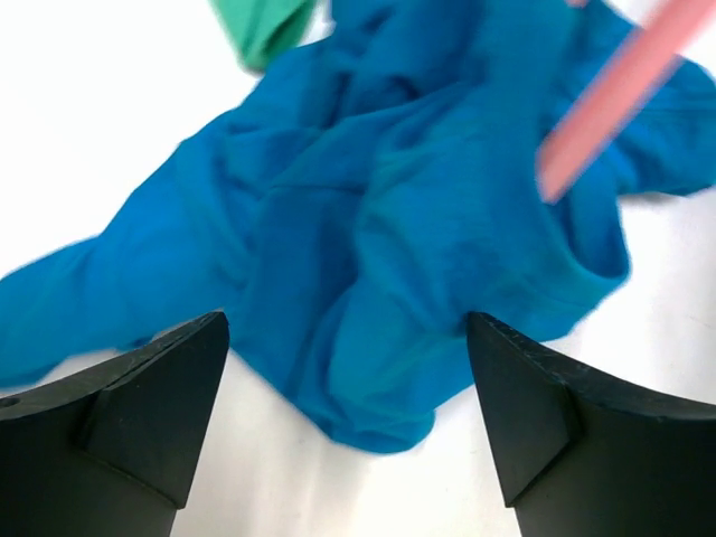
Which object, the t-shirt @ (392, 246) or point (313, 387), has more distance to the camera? point (313, 387)
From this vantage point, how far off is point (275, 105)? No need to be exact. 225 mm
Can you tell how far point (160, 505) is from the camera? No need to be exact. 102 mm
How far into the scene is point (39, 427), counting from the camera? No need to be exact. 64 mm
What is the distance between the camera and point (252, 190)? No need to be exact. 222 mm
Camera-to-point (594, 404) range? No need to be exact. 70 mm
